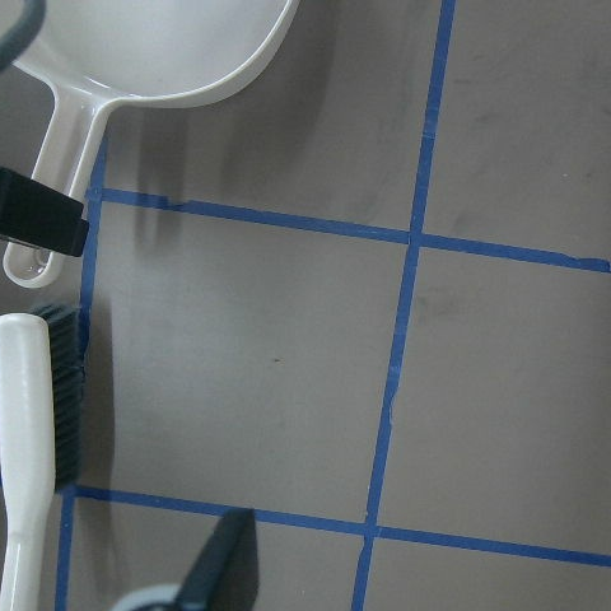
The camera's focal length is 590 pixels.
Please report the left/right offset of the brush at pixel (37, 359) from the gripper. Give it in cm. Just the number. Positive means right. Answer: -25.6
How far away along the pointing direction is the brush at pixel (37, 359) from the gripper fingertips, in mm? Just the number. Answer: 247
